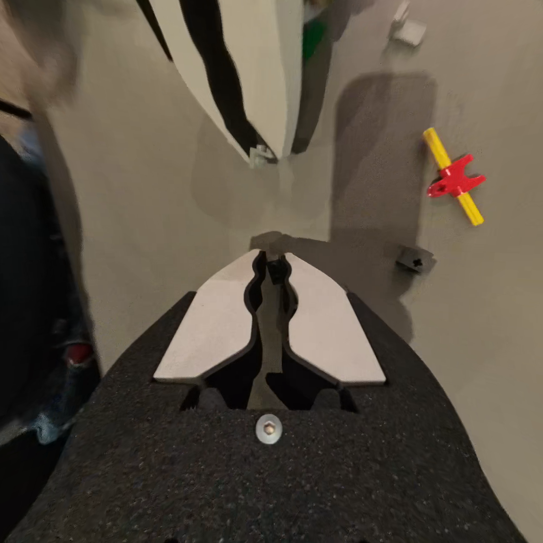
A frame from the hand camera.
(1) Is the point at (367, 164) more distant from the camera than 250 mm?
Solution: No.
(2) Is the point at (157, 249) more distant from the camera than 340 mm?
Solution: No.
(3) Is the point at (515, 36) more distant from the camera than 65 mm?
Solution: Yes.
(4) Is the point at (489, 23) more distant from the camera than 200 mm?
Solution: No.
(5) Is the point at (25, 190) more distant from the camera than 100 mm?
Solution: Yes.
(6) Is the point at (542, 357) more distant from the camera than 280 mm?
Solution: No.
